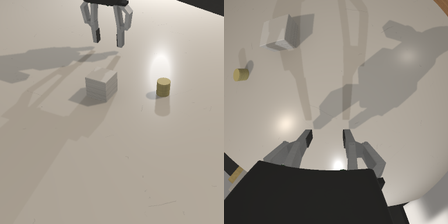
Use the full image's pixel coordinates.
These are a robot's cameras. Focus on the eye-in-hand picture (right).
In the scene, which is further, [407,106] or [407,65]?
[407,106]

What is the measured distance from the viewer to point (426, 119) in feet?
0.509

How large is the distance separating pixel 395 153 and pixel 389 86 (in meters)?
0.143

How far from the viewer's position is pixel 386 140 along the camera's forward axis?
0.167m

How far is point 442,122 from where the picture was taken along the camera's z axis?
0.159m

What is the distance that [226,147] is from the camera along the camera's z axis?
0.634 feet

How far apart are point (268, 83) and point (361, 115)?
0.159 metres

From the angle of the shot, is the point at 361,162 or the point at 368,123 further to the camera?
the point at 361,162

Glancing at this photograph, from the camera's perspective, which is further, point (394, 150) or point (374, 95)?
point (394, 150)

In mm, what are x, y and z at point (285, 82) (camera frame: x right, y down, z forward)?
(-77, -45, 136)

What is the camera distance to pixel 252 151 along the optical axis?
0.605 ft

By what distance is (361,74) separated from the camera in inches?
5.24

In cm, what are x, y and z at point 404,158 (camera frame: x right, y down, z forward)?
(16.6, 11.3, 18.6)

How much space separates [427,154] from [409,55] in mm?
272

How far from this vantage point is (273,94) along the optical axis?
14.1 cm

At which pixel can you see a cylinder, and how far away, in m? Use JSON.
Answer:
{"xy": [241, 75], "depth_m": 0.109}

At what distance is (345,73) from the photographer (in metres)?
0.133

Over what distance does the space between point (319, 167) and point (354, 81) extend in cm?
17.8
